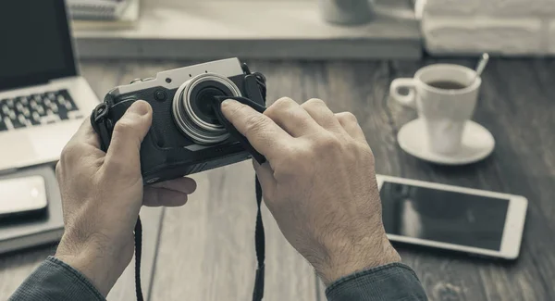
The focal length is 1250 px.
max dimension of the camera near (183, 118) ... 144mm.
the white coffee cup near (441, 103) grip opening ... 96mm.
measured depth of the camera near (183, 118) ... 1043mm.
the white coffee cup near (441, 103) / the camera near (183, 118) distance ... 376mm.
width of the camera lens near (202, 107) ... 56mm.
